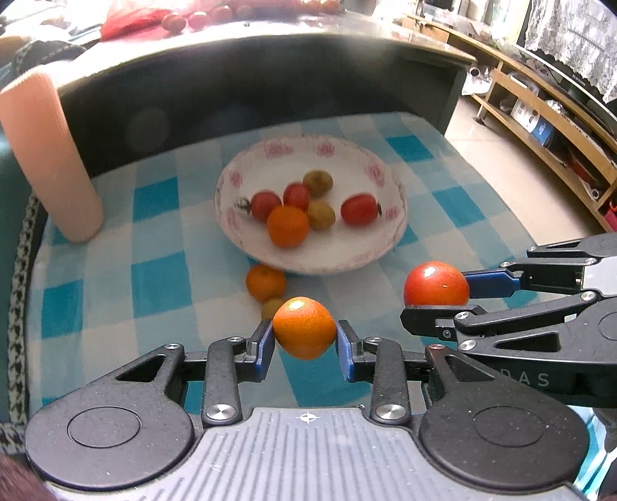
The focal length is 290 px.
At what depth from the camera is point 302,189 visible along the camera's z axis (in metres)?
0.264

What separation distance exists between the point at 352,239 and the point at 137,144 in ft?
0.941

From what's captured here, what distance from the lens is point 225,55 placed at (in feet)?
0.803

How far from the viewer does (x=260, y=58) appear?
0.867 feet

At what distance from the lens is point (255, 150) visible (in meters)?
0.291

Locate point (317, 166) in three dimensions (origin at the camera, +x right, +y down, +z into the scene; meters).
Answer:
(0.010, -0.106, 0.312)

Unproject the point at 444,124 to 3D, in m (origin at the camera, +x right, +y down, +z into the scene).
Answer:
(0.252, -0.254, 0.450)

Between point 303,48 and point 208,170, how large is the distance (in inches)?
7.29

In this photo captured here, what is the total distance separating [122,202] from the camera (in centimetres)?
27.8

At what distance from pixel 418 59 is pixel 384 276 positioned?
324 mm

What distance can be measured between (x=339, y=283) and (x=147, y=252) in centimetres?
18.3

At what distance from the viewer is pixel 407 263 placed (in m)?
0.263

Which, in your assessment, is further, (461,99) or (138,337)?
(461,99)

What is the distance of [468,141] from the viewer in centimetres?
100.4

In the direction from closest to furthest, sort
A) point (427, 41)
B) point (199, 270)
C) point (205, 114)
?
point (199, 270) → point (205, 114) → point (427, 41)

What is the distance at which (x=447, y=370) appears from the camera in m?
0.078

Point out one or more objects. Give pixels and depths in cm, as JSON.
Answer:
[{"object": "plate", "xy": [247, 247], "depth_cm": 22.4}]
